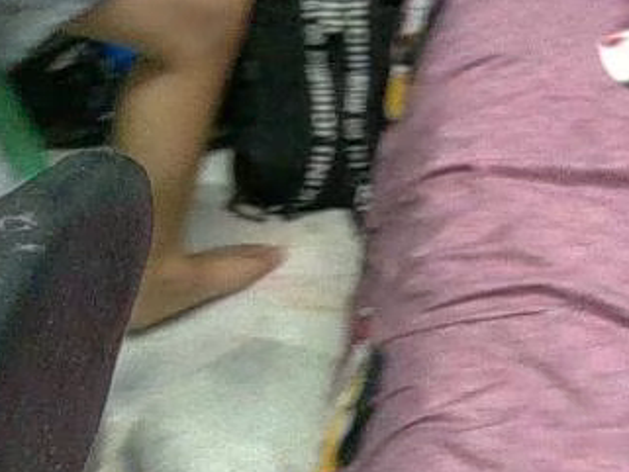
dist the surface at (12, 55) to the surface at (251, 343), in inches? 19.0in
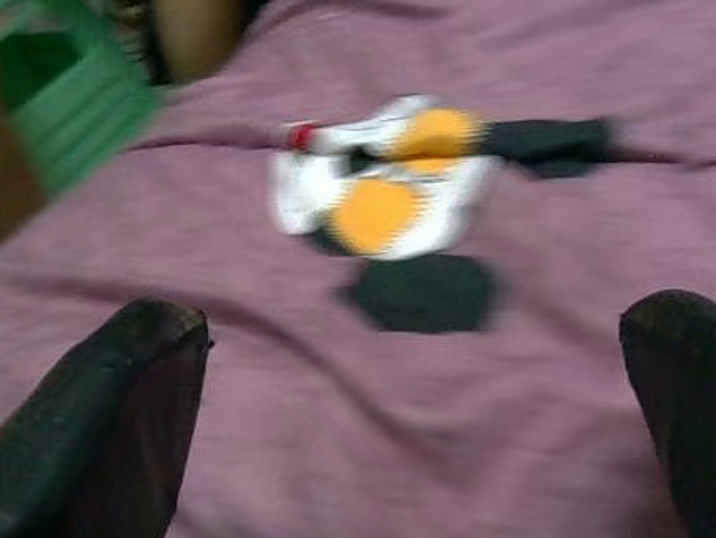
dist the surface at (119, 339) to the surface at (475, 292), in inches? 4.7in
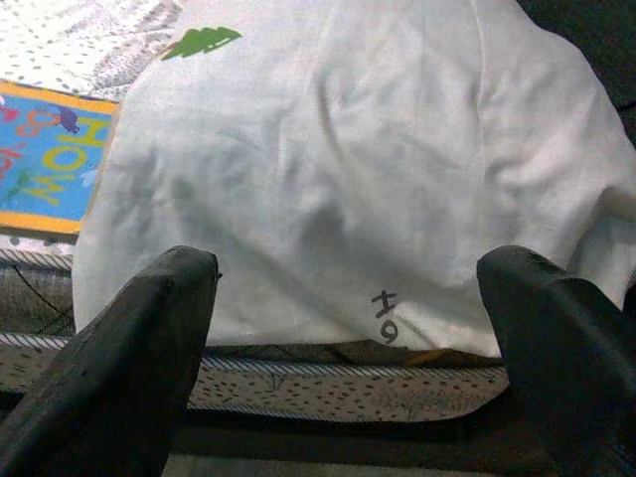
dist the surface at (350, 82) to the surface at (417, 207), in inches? 2.9in
